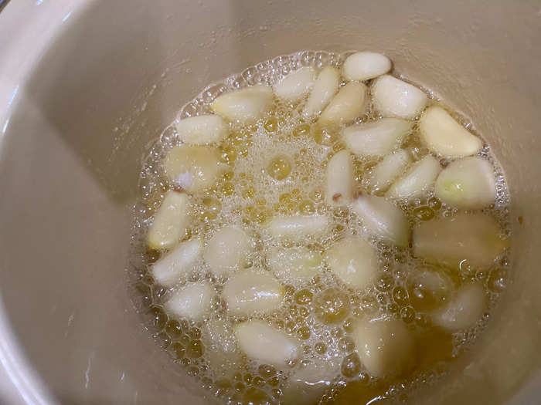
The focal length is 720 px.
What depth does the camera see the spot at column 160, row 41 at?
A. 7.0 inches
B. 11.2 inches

B. 11.2 inches

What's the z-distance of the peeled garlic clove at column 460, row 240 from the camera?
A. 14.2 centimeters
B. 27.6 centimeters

B. 27.6 centimeters

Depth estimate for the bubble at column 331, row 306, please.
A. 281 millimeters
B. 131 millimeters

A. 281 millimeters

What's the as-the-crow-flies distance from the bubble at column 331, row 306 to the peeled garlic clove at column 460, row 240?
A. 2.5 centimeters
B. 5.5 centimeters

B. 5.5 centimeters

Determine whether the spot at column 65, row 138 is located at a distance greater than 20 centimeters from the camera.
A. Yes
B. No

A. Yes

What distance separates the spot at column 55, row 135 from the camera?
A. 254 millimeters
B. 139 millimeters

A. 254 millimeters

